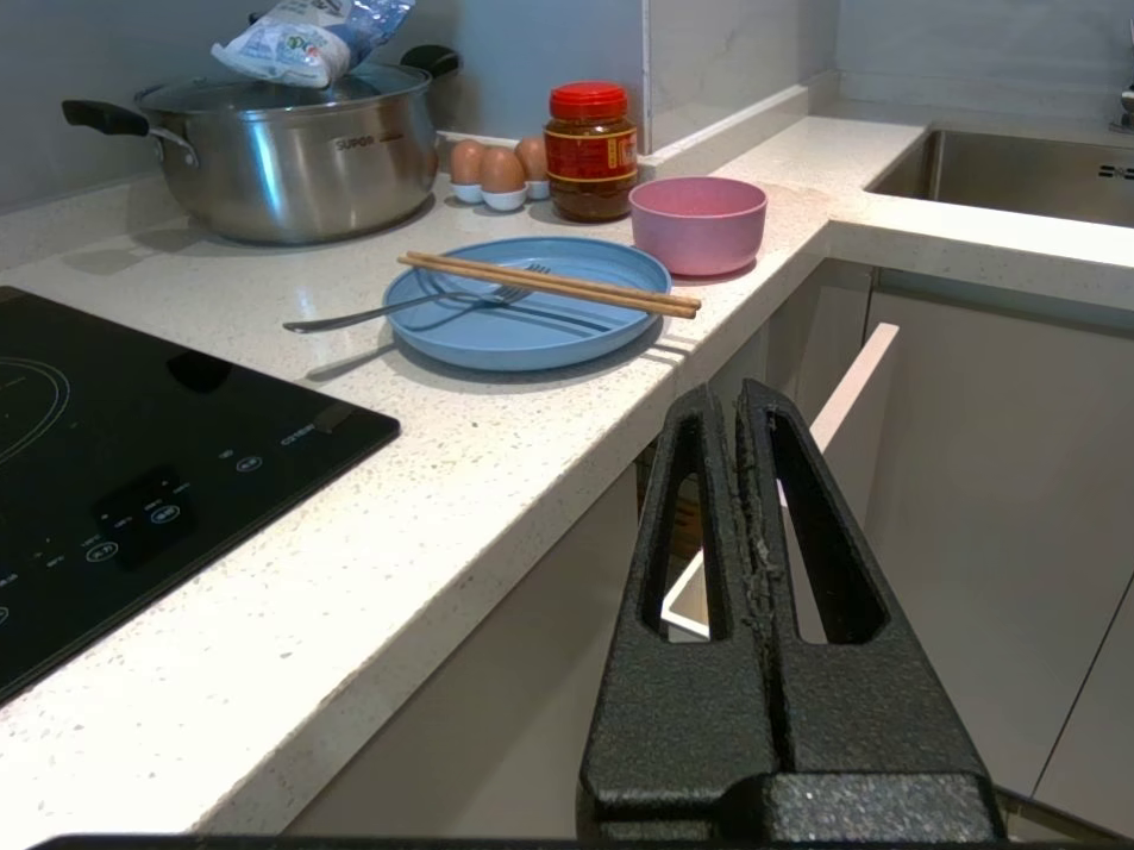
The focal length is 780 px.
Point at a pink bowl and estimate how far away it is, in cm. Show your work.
Location: (689, 222)
Opposite edges: (634, 230), (764, 223)
Size in pixels = sqrt((764 - 634)^2 + (230 - 223)^2) = 130 px
Actual size: about 10.4 cm
Distance from the camera = focal length * actual size / size in pixels = 780 * 10.4 / 130 = 62.4 cm
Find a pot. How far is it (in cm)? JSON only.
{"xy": [299, 164], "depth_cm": 63.2}
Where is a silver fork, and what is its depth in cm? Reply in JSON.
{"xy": [505, 295], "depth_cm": 58.0}
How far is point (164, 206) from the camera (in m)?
0.726
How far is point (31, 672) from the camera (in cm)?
30.1
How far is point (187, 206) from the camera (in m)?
0.664
